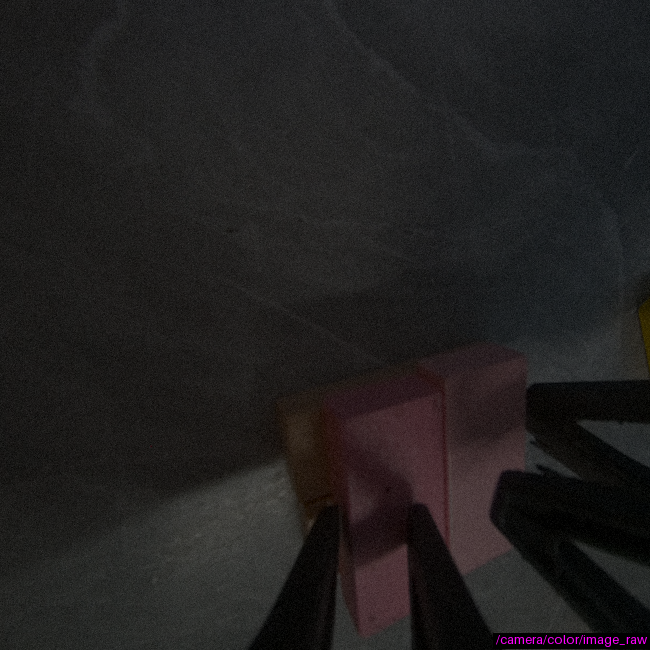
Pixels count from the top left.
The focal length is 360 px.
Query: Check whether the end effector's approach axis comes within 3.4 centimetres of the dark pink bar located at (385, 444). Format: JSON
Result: {"result": true}
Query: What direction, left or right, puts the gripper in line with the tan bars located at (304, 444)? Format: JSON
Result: {"result": "left"}
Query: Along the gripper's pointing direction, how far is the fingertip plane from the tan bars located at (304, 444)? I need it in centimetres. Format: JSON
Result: {"result_cm": 1.2}
